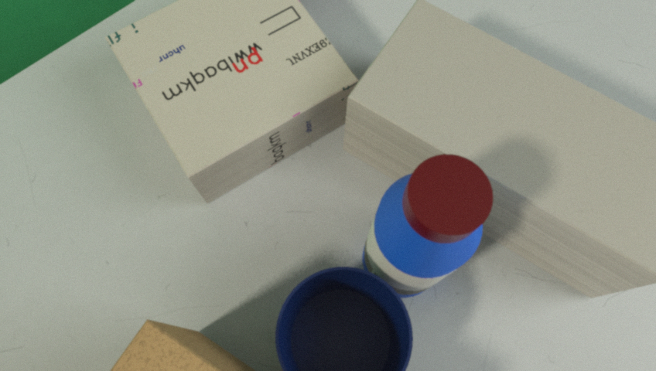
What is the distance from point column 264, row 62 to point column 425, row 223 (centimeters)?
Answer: 15 cm
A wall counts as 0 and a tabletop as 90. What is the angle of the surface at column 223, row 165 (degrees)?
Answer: 0 degrees
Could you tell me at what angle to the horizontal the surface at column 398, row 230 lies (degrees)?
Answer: 70 degrees
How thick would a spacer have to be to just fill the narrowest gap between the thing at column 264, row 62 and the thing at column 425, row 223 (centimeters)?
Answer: 7 cm
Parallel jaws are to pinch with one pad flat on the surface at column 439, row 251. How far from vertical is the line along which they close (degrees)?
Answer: 69 degrees
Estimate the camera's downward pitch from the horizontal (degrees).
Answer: 72 degrees
